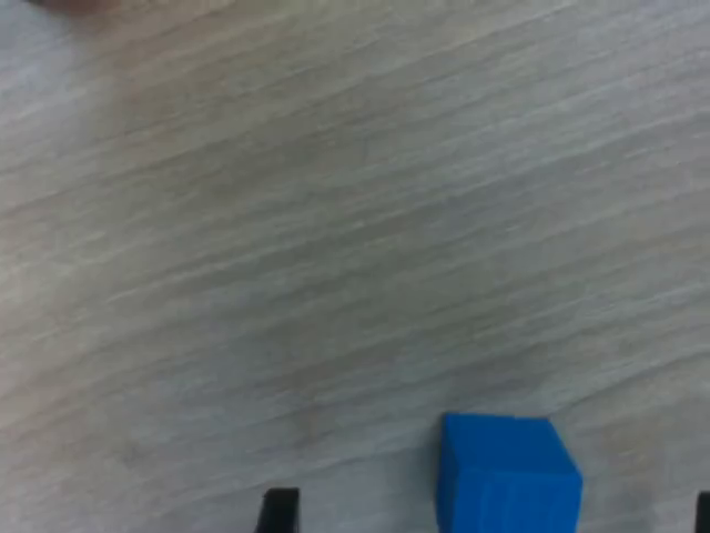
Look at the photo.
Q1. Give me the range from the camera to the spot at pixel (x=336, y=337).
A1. about 160 mm

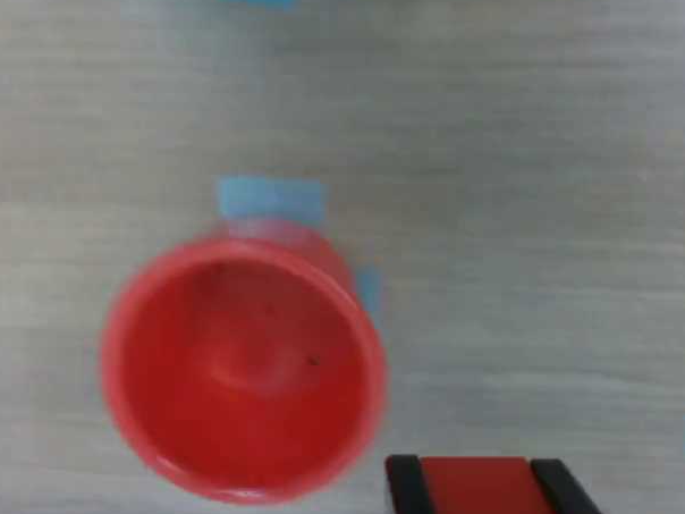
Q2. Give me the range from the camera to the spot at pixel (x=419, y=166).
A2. about 284 mm

